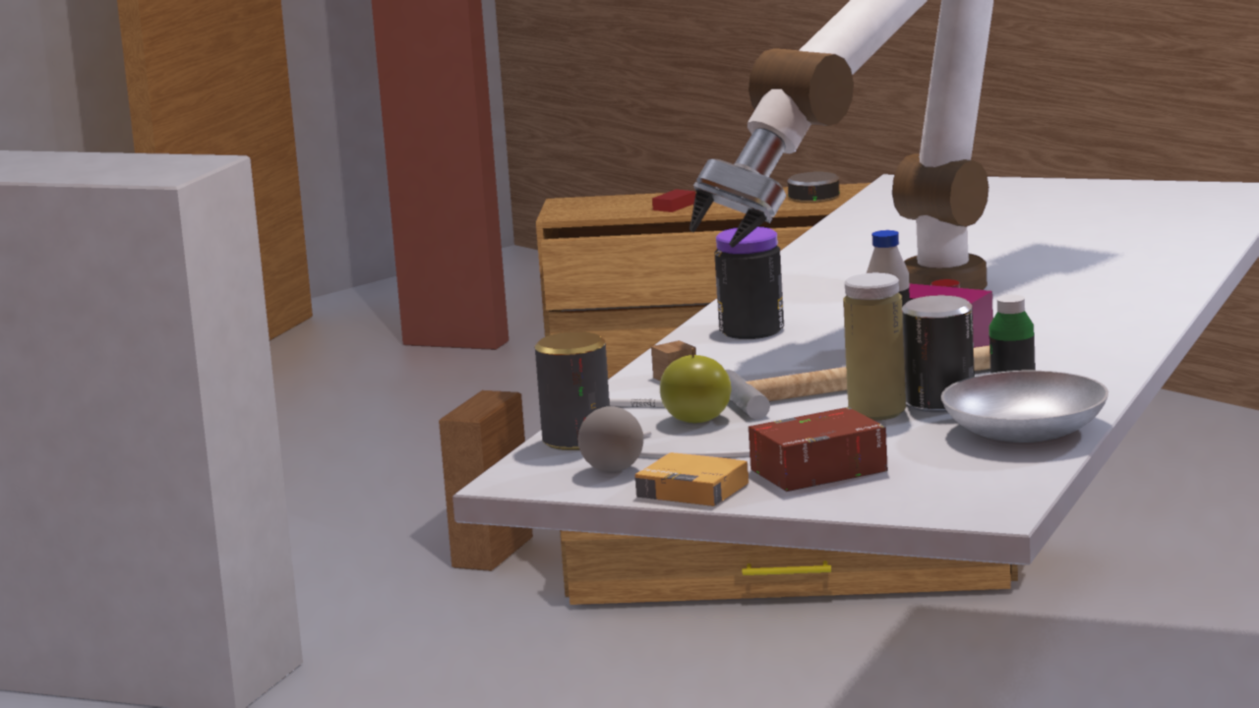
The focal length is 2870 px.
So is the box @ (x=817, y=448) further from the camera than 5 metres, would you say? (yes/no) No
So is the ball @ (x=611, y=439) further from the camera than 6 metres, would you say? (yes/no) No
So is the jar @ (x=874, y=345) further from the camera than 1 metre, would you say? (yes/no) Yes
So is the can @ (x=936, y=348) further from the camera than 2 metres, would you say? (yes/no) Yes
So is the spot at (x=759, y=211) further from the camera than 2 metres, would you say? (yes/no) Yes
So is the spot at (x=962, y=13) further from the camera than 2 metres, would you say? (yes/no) Yes
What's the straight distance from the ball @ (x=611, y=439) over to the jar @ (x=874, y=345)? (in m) 0.31 metres
